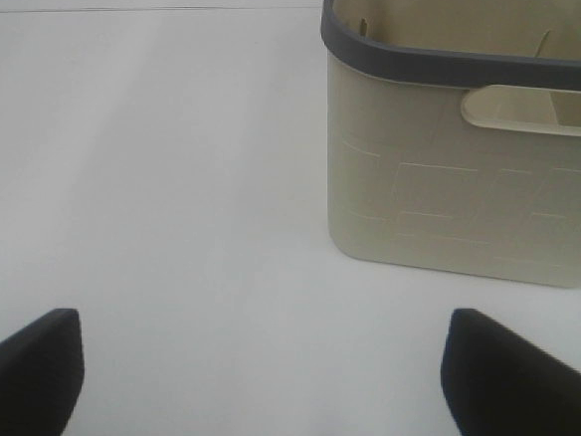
Work out how far left or right the beige bin @ <442, 192> is from the claw.
It comes to 0.117 m to the right.

How far in front of the tool tip does the beige bin @ <442, 192> sit along the gripper's pointing direction, ignoring sideways offset?
0.196 m forward.

